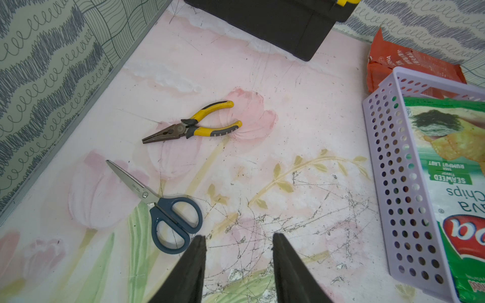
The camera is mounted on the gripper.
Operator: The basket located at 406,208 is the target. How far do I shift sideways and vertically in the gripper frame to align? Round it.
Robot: 24 cm to the right; 10 cm down
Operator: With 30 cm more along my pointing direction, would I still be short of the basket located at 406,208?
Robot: no
